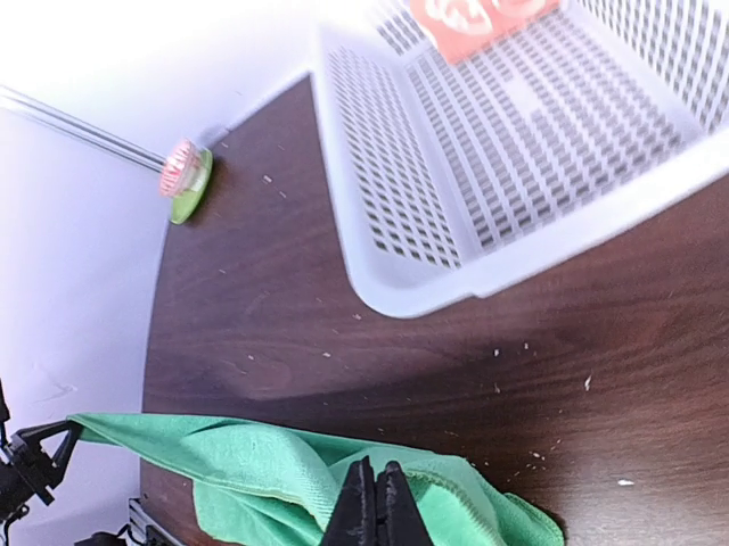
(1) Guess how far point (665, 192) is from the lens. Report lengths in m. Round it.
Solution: ~0.12 metres
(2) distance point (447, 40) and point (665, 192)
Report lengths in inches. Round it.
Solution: ~10 inches
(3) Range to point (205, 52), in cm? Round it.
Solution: ~51 centimetres
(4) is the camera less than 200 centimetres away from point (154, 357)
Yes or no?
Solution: yes
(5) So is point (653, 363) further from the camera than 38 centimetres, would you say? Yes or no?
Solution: no
